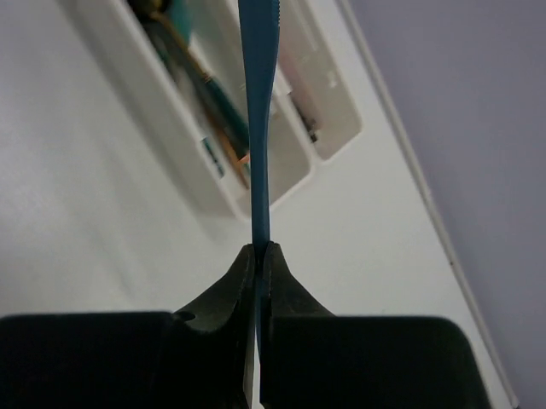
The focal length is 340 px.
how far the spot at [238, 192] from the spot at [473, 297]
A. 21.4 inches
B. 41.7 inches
A
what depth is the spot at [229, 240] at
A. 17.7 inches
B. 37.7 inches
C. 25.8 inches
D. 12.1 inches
D
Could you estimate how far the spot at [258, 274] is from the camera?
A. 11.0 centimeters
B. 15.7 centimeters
A
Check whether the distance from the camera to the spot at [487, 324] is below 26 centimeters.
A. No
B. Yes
A
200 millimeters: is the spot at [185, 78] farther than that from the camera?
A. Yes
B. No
A
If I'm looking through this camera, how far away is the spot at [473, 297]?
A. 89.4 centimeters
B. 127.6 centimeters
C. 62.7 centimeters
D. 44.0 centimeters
C
